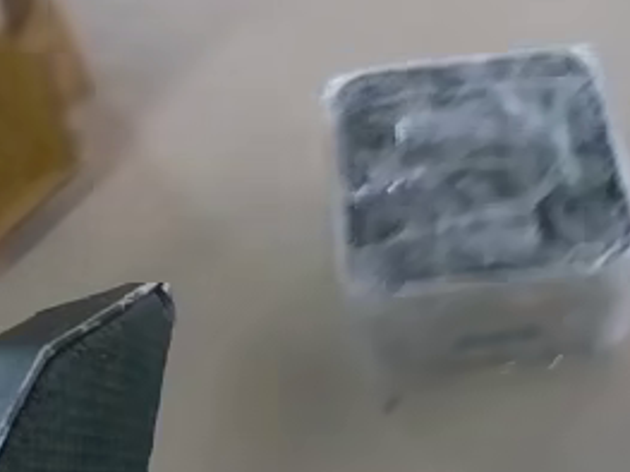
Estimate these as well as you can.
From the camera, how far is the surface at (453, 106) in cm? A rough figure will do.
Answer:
roughly 15 centimeters
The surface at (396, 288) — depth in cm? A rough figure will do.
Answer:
roughly 13 centimeters
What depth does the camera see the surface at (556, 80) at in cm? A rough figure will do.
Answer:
roughly 15 centimeters
